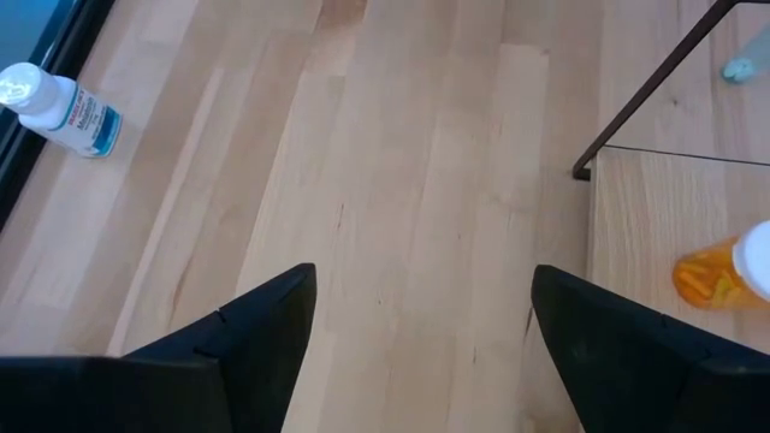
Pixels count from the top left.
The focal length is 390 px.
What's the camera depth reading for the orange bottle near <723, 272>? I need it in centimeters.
21.5 cm.
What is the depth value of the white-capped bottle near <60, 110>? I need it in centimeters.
32.7 cm.
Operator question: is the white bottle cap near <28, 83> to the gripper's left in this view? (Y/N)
Y.
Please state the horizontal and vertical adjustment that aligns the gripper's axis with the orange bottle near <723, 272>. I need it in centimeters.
17.6 cm right / 4.5 cm down.
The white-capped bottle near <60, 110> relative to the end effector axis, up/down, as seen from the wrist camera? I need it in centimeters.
3.2 cm up.
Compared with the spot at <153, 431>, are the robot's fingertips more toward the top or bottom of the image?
Top.
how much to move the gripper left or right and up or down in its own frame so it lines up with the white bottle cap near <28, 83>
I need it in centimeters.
30.0 cm left / 5.3 cm up.
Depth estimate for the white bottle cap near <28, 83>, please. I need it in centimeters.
30.9 cm.
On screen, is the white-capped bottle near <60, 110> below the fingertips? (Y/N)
N.
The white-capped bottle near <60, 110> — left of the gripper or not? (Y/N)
Y.
